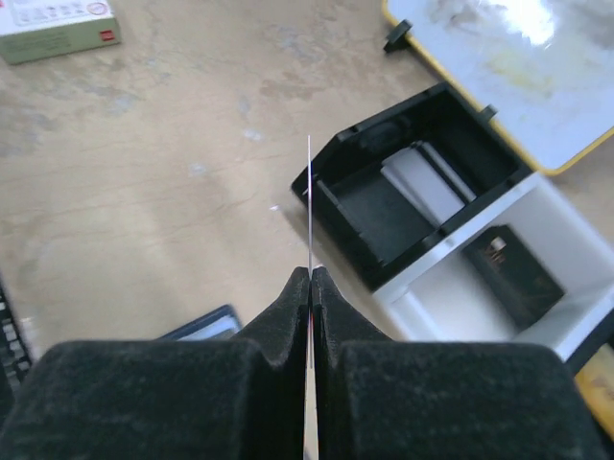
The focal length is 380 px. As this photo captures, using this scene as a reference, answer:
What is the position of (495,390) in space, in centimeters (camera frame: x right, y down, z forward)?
(1.5, 1.3, 3.2)

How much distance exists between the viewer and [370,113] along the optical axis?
1.414 ft

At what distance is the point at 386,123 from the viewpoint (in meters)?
0.33

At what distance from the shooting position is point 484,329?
1.140 feet

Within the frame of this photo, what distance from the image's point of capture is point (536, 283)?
356 mm

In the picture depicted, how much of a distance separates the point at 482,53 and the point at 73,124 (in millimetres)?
445

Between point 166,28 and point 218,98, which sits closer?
point 218,98

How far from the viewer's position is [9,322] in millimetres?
285

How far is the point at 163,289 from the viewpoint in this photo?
0.32 metres

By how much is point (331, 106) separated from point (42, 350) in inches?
13.96

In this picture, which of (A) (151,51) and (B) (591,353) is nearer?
(B) (591,353)

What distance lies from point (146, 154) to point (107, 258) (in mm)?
108

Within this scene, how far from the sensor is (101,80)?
1.268ft

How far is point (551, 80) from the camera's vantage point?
407mm

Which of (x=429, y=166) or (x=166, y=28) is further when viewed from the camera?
(x=166, y=28)

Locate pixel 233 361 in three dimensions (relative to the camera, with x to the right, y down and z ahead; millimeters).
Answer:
(-7, 11, 33)

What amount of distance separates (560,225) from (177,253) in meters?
0.34
